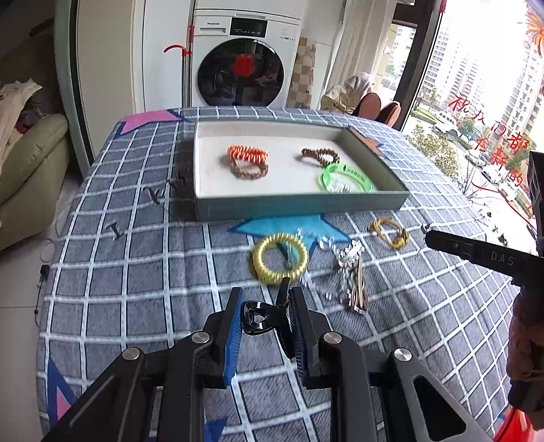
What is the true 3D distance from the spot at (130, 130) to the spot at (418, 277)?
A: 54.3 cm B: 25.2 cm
A
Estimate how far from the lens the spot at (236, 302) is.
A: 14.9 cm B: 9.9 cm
B
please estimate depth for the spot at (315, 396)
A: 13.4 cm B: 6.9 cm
A
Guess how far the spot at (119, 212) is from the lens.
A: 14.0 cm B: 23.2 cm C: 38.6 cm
B
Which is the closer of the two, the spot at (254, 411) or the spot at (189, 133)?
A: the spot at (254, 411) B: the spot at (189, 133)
A
